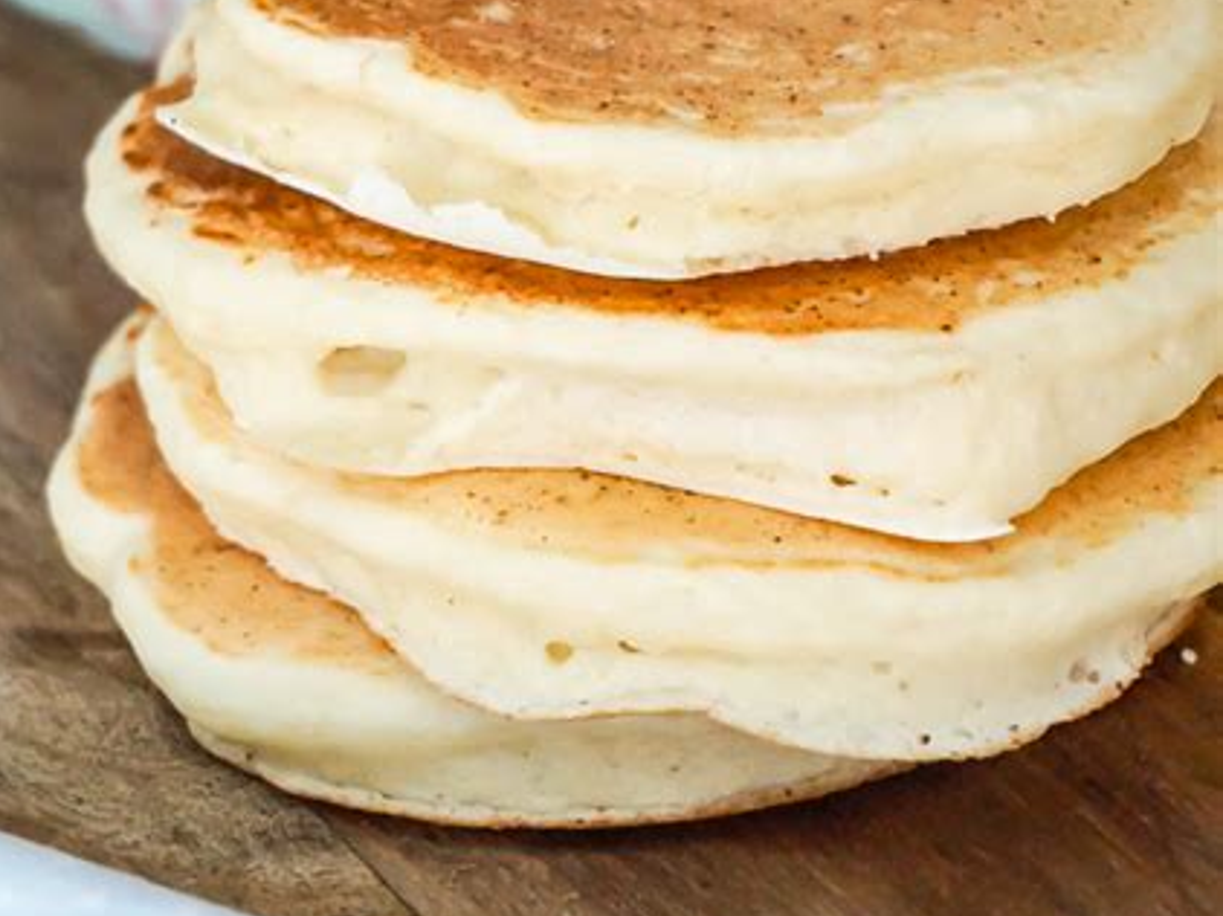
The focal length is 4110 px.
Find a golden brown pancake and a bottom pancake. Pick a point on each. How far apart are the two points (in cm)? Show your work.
Golden brown pancake: pixel (728, 584), depth ≈ 36.5 cm
Bottom pancake: pixel (352, 685), depth ≈ 37.8 cm
Gap across the image ≈ 3.6 cm
Depth gap = 37.8 − 36.5 = 1.3 cm
Total distance = √(gap across the image² + depth gap²) = √(3.6² + 1.3²) = 3.8 cm
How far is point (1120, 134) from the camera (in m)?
0.38
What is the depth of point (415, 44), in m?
0.38
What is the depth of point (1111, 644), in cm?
37.8
